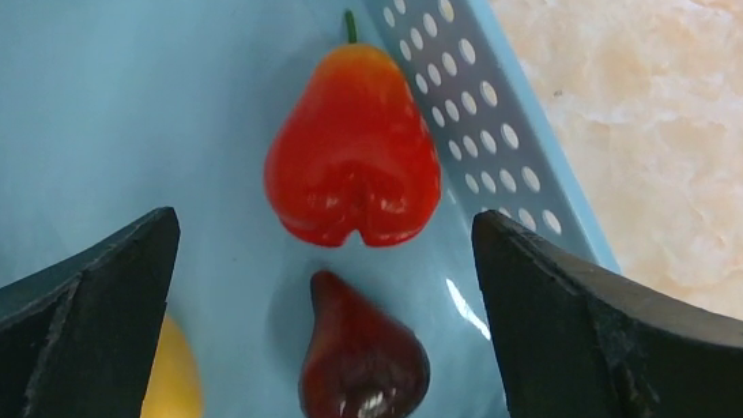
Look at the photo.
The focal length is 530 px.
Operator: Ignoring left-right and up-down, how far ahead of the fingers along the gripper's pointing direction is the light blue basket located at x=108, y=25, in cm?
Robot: About 10.6 cm.
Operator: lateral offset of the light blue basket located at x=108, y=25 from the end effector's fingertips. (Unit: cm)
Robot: From here, 9.4 cm to the left.
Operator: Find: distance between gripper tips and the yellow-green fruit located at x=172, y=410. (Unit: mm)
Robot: Around 86 mm to the yellow-green fruit located at x=172, y=410.
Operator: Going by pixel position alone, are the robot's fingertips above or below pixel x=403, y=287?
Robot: In the photo, the robot's fingertips are above pixel x=403, y=287.
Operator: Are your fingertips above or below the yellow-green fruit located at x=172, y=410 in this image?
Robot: The fingertips appear above the yellow-green fruit located at x=172, y=410 in the image.
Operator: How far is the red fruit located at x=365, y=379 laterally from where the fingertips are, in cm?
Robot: 1.4 cm to the right to line up with the red fruit located at x=365, y=379.
